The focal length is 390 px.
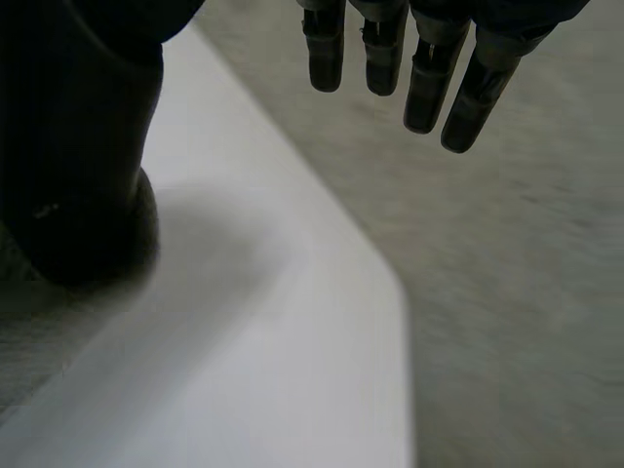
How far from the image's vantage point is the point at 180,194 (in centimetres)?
27.4

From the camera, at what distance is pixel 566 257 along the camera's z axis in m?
0.52

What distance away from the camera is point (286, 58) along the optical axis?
0.51 meters

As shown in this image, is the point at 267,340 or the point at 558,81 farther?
the point at 558,81

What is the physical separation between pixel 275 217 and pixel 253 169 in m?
0.06

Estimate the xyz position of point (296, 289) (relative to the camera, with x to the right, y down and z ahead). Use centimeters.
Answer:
(-1.0, 4.8, 31.7)

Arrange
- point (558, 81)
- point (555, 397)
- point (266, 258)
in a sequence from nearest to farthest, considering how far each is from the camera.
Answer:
point (266, 258)
point (558, 81)
point (555, 397)

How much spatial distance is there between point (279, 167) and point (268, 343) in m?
0.26

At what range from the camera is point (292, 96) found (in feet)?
1.72

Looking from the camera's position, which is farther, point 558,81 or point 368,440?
point 558,81

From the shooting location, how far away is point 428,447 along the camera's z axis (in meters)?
0.69

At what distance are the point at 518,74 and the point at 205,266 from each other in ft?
1.43

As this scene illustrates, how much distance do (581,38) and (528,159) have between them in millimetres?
142

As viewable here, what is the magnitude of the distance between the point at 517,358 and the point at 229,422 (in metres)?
0.55

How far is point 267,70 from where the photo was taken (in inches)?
20.37

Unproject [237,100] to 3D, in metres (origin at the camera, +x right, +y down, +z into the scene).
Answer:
(-0.088, -0.161, 0.475)

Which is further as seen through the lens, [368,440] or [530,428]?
[530,428]

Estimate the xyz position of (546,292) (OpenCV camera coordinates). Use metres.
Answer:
(0.341, 0.089, 0.546)

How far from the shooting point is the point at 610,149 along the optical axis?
1.530 ft

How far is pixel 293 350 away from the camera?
26.6 centimetres

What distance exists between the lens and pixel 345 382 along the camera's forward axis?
296 millimetres

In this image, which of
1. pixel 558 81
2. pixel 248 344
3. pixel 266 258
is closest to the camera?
pixel 248 344

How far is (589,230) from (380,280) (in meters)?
0.28
